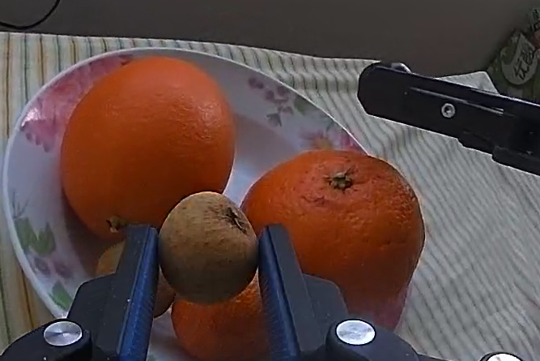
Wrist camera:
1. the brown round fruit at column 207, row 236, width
About 2.3 cm
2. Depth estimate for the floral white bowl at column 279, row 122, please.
About 26.1 cm
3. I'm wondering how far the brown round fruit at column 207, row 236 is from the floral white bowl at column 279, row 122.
About 15.5 cm
